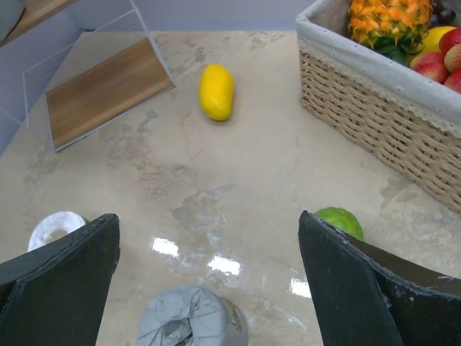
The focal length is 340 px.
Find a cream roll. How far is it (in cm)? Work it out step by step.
Pixel: (56, 228)
Edge pixels: (30, 238), (78, 215)
Size in pixels = √((78 − 30)² + (238 − 215)²) = 53 px
Real size ≈ 8.2 cm
Distance = focal length × real size ÷ size in pixels = 340 × 8.2 ÷ 53 = 52.6 cm
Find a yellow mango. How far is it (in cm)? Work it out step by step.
Pixel: (216, 92)
Edge pixels: (199, 92), (233, 92)
Size in pixels = 233 − 199 = 34 px
Real size ≈ 6.3 cm
Distance = focal length × real size ÷ size in pixels = 340 × 6.3 ÷ 34 = 63.0 cm
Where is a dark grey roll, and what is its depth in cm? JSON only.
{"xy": [191, 332], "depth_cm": 37.7}
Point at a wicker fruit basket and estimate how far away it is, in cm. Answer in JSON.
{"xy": [375, 131], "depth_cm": 47.1}
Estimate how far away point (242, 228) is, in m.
0.52
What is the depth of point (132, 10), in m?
0.82
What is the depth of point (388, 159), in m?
0.49
